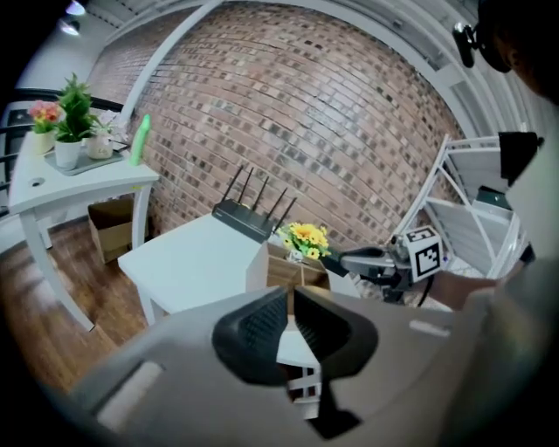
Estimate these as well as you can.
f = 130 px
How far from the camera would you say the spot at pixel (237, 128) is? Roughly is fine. 59 cm
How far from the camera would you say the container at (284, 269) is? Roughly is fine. 29 cm
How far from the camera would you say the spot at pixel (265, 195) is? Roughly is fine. 69 cm
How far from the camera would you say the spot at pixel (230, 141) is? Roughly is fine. 61 cm
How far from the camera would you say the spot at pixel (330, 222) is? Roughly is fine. 71 cm
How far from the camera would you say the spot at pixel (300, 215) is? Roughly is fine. 71 cm
